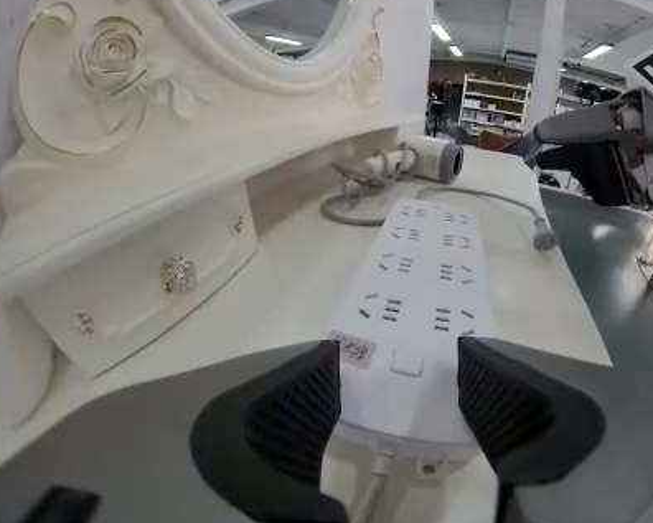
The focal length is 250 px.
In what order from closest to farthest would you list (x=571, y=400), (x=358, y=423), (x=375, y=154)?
(x=571, y=400)
(x=358, y=423)
(x=375, y=154)

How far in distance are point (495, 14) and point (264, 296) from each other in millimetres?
4732

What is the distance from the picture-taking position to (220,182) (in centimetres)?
16.1

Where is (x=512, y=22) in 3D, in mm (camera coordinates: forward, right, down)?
(1940, 2582, -3611)

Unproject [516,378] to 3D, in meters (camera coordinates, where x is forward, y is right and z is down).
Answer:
(0.056, 0.051, 0.037)

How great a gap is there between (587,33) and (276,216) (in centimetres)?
491.1

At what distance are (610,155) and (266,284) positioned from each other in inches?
13.64

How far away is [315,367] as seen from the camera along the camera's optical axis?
0.09 metres

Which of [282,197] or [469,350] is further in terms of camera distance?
[282,197]

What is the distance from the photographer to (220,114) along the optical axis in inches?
10.49

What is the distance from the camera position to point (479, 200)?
304 mm

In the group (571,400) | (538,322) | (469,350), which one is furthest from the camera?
(538,322)

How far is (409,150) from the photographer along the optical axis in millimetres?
359

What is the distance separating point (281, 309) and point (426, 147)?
0.33 metres

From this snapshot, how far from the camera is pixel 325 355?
0.09 meters

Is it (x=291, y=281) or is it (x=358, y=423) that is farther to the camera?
(x=291, y=281)

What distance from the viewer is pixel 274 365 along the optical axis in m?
0.08

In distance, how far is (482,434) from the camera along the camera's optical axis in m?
0.07

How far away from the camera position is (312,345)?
4.01 inches

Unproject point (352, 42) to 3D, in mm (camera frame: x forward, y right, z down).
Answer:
(376, 24, -428)

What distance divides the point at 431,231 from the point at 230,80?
11.44 inches

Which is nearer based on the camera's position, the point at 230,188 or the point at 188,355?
the point at 188,355

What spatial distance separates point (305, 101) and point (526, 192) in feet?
1.36
